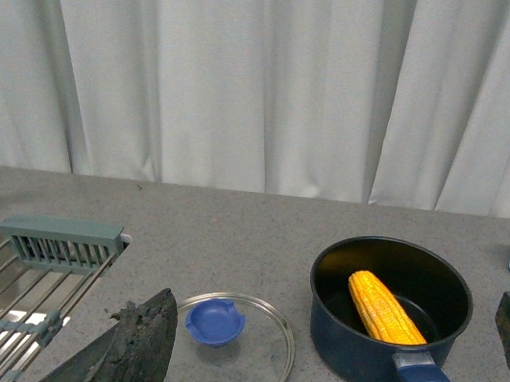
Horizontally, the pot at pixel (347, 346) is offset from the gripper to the right.
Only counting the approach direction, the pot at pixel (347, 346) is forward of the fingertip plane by 18.4 cm.
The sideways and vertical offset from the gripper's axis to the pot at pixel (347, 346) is 3.7 cm right and 21.0 cm down.
